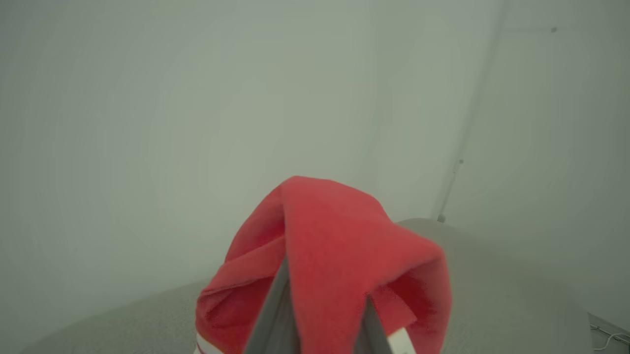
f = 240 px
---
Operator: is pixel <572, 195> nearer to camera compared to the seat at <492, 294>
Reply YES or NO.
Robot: NO
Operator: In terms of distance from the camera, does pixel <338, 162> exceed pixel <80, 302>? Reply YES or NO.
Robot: YES
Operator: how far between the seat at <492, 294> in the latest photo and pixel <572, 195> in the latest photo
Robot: around 631 mm
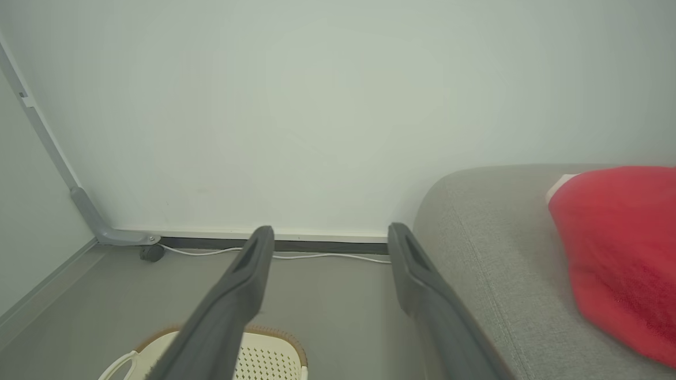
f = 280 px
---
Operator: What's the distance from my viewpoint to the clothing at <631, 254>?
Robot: around 206 mm
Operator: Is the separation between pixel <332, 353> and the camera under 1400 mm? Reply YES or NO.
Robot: YES
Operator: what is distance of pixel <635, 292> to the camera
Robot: around 200 mm
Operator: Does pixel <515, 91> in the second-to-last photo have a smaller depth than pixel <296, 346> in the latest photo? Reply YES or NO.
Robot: NO
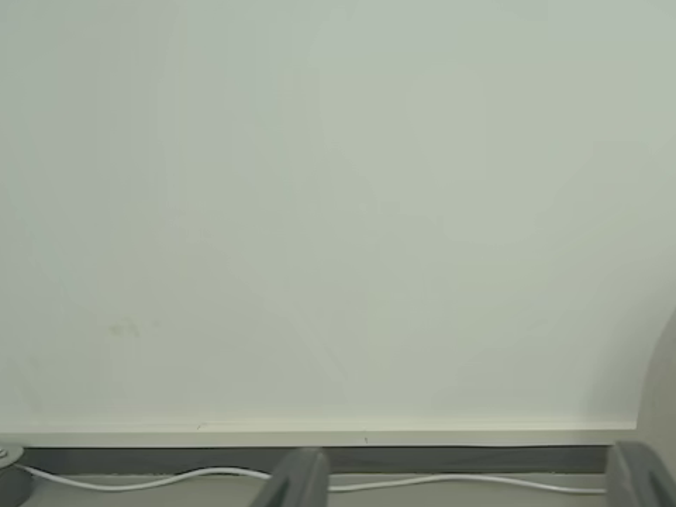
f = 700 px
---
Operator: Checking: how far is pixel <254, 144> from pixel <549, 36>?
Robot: around 290 mm
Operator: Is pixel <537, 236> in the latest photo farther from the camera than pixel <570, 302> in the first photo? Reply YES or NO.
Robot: YES
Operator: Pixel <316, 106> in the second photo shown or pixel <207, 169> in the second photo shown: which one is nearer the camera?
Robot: pixel <316, 106> in the second photo shown
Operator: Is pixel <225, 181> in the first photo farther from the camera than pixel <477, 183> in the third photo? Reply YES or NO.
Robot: NO
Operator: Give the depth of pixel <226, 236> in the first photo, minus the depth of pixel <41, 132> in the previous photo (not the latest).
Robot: -129 mm
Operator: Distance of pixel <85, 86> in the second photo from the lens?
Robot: around 671 mm
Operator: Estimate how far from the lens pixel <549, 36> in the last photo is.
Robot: around 621 mm
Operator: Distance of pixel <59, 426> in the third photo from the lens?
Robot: around 948 mm
